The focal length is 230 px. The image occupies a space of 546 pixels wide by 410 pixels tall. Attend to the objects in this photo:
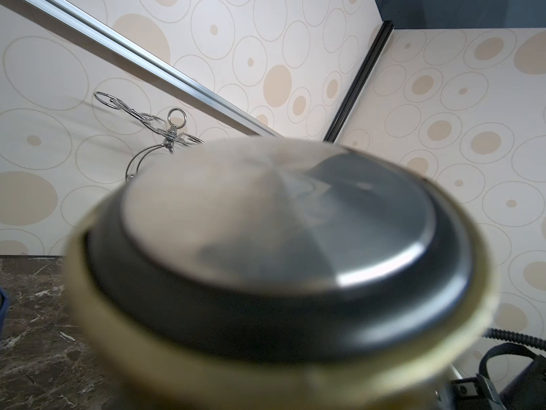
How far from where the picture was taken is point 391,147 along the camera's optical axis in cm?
75.2

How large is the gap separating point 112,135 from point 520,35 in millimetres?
999

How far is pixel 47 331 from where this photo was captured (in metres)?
0.34

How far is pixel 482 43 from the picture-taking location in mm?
633

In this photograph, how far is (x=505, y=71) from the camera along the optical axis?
59.3 centimetres

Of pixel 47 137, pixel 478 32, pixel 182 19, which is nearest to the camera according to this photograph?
pixel 47 137

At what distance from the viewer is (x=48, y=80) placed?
37.9 cm

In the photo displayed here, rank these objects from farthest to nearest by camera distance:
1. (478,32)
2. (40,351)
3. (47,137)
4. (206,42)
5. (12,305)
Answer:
(478,32) > (206,42) > (47,137) > (12,305) > (40,351)

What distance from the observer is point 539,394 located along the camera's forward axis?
22.8 cm

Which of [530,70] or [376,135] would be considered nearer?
[530,70]

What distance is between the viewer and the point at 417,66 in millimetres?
734

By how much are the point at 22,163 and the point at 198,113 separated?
13.46 inches

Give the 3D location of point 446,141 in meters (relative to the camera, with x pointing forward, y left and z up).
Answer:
(0.655, -0.491, 0.167)

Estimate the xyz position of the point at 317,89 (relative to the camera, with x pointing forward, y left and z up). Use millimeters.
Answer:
(756, -145, 356)

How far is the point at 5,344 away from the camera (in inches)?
12.09

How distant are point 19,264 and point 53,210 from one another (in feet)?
0.34

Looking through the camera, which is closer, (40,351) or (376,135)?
(40,351)

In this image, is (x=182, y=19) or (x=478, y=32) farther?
(x=478, y=32)

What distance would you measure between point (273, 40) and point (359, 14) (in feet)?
1.12

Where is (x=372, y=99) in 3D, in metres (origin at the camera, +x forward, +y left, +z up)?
(0.820, -0.354, 0.350)

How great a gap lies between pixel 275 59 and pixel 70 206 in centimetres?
59.0

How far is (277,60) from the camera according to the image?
0.62 metres

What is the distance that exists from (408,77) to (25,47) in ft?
3.05
